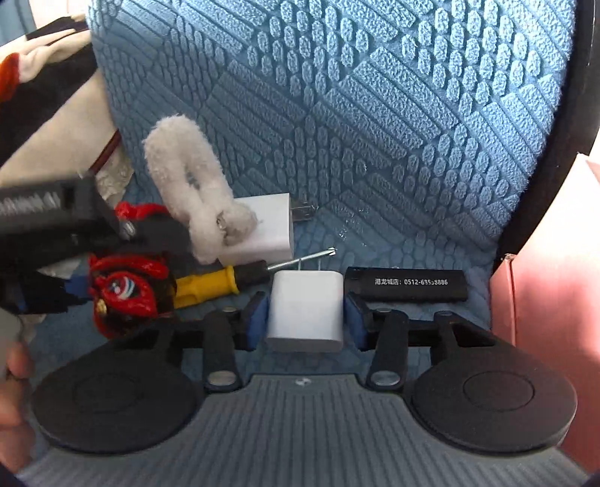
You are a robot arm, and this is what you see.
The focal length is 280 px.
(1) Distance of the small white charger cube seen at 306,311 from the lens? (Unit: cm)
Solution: Looks like 11.7 centimeters.
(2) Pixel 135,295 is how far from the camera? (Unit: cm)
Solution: Its depth is about 12.4 centimeters.
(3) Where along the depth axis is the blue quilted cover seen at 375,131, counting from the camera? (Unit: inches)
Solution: 6.0 inches, roughly.
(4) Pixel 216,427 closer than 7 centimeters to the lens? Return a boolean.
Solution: true
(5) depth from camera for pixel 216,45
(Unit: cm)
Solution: 14.5 centimeters or so.
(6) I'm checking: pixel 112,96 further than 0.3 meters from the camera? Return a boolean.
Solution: false
